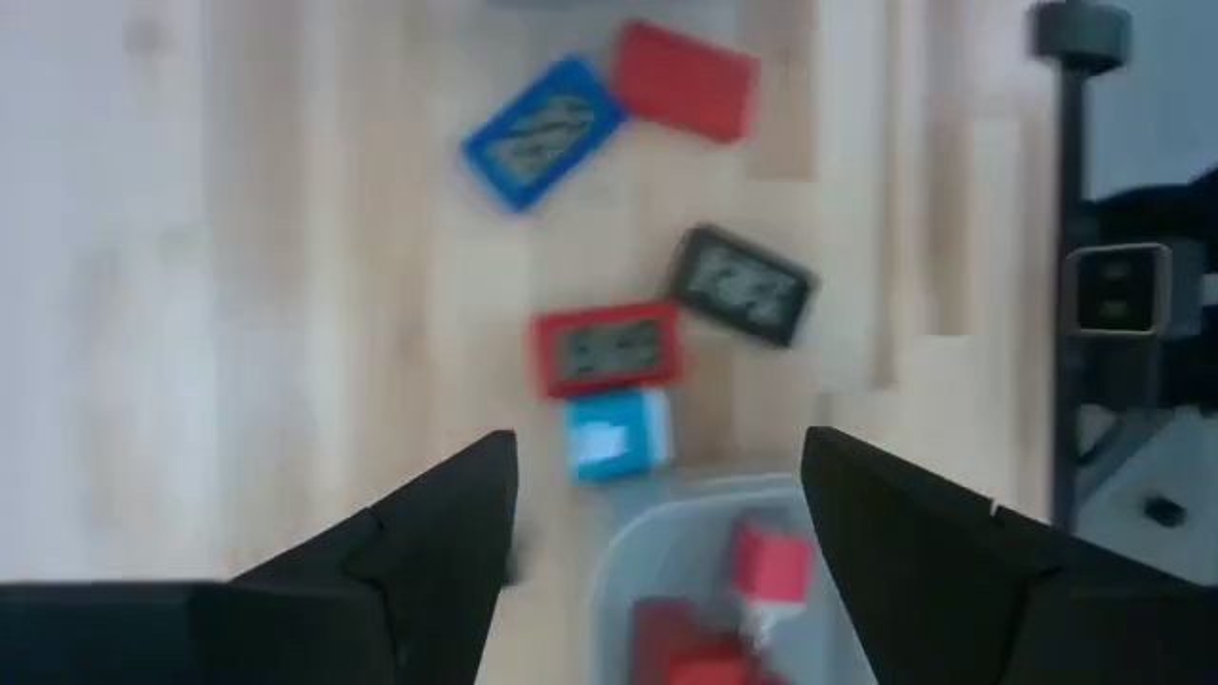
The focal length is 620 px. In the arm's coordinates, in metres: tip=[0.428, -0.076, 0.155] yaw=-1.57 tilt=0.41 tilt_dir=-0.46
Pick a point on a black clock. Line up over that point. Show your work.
Black clock: pixel (733, 282)
Going straight down, the gripper lands at: (573, 403)
Gap right in the picture ≈ 0.074 m
Gap up in the picture ≈ 0.052 m
Picture right, in the arm's axes = (cos(yaw), sin(yaw)) = (cos(-1.57), sin(-1.57)) = (0.001, -1.000)
Picture up, in the arm's axes = (-sin(yaw), cos(yaw)) = (1.000, 0.001)
Move = gap right × picture right + gap up × picture up = 0.074 × (0.001, -1.000) + 0.052 × (1.000, 0.001) = (0.052, -0.074) m
Goal = tip + move = (0.428, -0.076) + (0.052, -0.074) = (0.480, -0.150) m
Length of the move = √(0.052² + (-0.074)²) = 0.090 m
Already lined up (within 0.02 m)? 0.090 ≥ 0.02, so no
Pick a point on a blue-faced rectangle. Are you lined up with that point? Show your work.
Blue-faced rectangle: pixel (564, 115)
Going straight down, the gripper lands at: (573, 403)
Gap right in the picture ≈ -0.003 m
Gap up in the picture ≈ 0.119 m
Picture right, in the arm's axes = (cos(yaw), sin(yaw)) = (cos(-1.57), sin(-1.57)) = (0.001, -1.000)
Picture up, in the arm's axes = (-sin(yaw), cos(yaw)) = (1.000, 0.001)
Move = gap right × picture right + gap up × picture up = -0.003 × (0.001, -1.000) + 0.119 × (1.000, 0.001) = (0.119, 0.003) m
Goal = tip + move = (0.428, -0.076) + (0.119, 0.003) = (0.547, -0.073) m
Length of the move = √(0.119² + 0.003²) = 0.119 m
Lined up (within 0.02 m)? 0.119 ≥ 0.02, so no
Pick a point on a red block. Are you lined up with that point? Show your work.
Red block: pixel (682, 78)
Going straight down, the gripper lands at: (573, 403)
Gap right in the picture ≈ 0.047 m
Gap up in the picture ≈ 0.137 m
Picture right, in the arm's axes = (cos(yaw), sin(yaw)) = (cos(-1.57), sin(-1.57)) = (0.001, -1.000)
Picture up, in the arm's axes = (-sin(yaw), cos(yaw)) = (1.000, 0.001)
Move = gap right × picture right + gap up × picture up = 0.047 × (0.001, -1.000) + 0.137 × (1.000, 0.001) = (0.137, -0.047) m
Goal = tip + move = (0.428, -0.076) + (0.137, -0.047) = (0.565, -0.123) m
Length of the move = √(0.137² + (-0.047)²) = 0.145 m
Lined up (within 0.02 m)? 0.145 ≥ 0.02, so no
